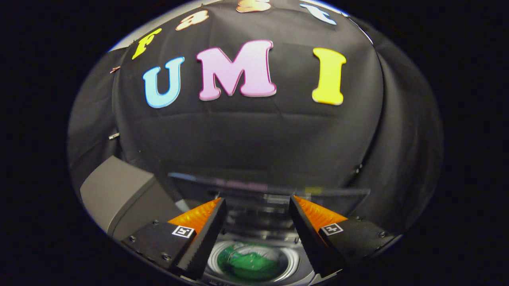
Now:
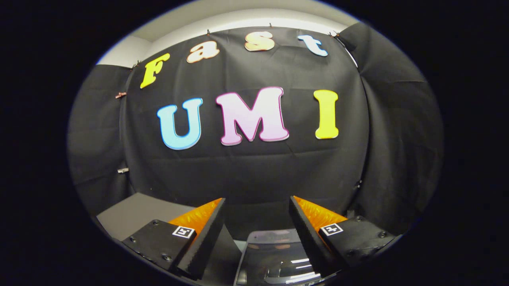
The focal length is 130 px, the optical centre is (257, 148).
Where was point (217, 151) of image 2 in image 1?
[196, 108]
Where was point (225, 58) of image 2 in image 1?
[213, 20]
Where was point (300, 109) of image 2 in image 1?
[294, 65]
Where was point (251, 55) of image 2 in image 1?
[241, 16]
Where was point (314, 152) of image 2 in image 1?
[308, 117]
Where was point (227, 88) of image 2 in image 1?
[210, 45]
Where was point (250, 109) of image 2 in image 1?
[232, 61]
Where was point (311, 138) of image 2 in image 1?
[306, 100]
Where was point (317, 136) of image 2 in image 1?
[314, 98]
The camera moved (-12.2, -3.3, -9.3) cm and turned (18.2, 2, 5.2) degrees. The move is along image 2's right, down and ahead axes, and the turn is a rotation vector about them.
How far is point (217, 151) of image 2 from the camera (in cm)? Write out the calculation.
In image 1: (196, 108)
Lens distortion: too large to triangulate
Depth by eye ≈ 70.1 cm
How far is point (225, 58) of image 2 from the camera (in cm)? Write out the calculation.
In image 1: (213, 20)
Lens distortion: too large to triangulate
Depth by eye ≈ 60.0 cm
